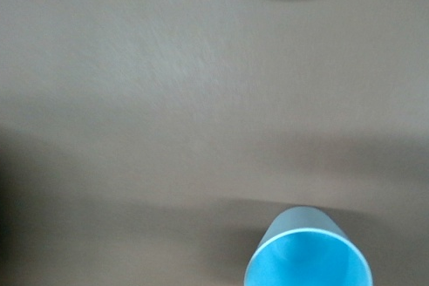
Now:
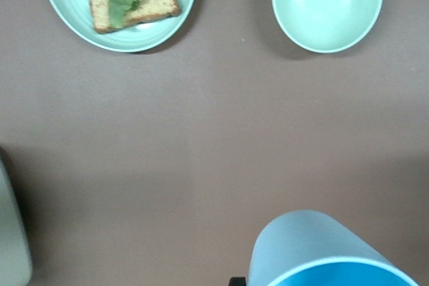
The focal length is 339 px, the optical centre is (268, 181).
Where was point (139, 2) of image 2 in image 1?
out of view
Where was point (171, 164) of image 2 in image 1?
[274, 210]
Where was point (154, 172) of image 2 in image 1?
[240, 218]
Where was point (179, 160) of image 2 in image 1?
[290, 205]
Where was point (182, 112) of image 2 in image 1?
[319, 120]
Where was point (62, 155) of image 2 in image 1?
[80, 160]
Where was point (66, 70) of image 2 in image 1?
[120, 4]
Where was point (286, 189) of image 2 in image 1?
out of view
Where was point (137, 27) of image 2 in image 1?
out of view
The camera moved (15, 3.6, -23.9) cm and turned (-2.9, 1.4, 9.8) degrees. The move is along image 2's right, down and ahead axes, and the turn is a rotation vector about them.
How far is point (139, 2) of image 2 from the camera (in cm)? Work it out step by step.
Match in image 1: out of view, so can't triangulate
Depth by eye ≈ 43.5 cm
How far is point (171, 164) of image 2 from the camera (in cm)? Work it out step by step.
Match in image 1: (274, 210)
Lens distortion: small
With the camera's turn undone = (274, 210) rotated by (2.9, -1.4, -9.8) degrees = (269, 192)
Disparity in x = 269 - 171 = 98 px
Pixels from centre = 269 - 268 = 1 px
Depth = (focal length * move right - pixels from centre * move ahead) / disparity = (339 * 15 - 1 * (-23.9)) / 98 = (5085 - (-23.9)) / 98 = 5108.9 / 98 = 52.1 cm
